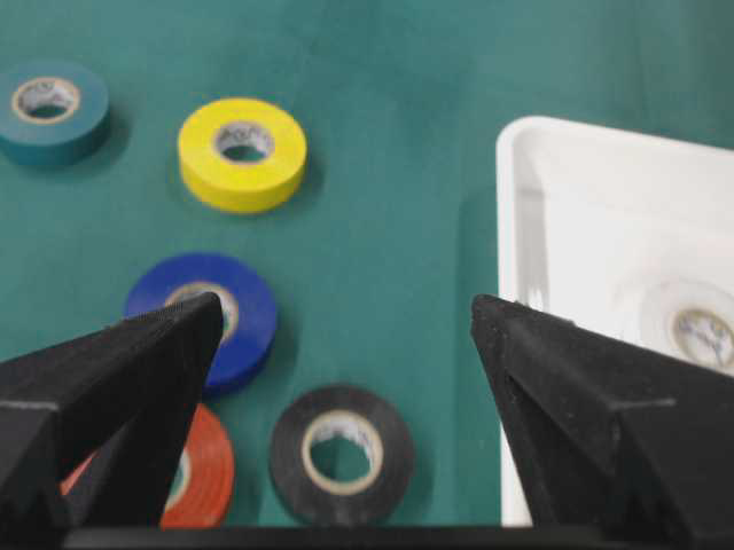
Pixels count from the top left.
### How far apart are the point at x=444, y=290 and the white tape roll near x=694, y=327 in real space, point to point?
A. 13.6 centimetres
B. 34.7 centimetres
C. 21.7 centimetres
A

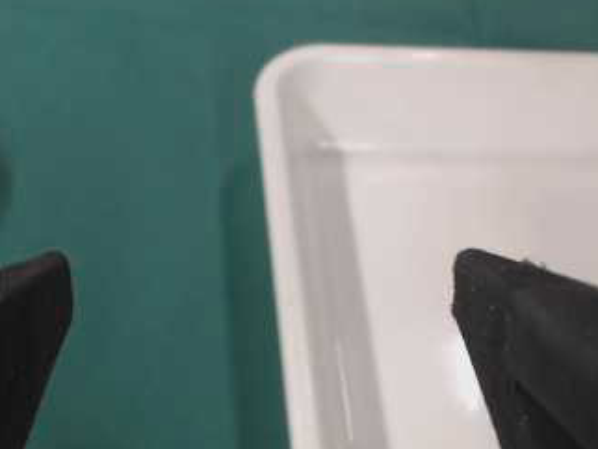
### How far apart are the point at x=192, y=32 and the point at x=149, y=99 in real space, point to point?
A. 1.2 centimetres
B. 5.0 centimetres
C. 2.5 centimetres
B

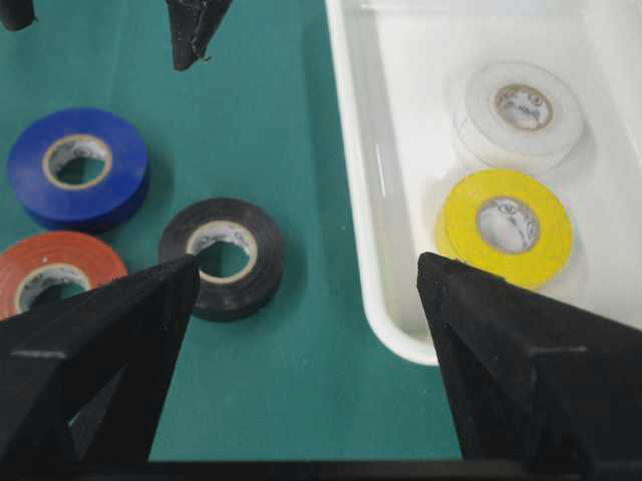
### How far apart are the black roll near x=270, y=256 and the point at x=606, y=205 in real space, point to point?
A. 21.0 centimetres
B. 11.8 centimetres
A

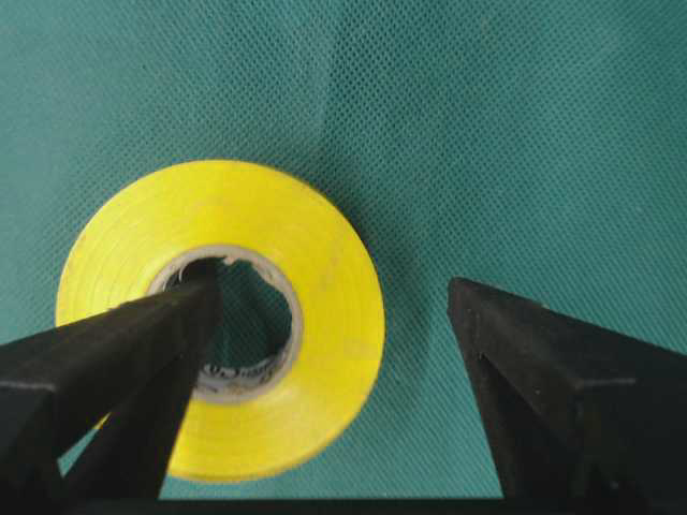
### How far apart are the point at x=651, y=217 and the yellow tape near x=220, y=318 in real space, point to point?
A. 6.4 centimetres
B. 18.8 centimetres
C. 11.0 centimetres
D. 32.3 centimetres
C

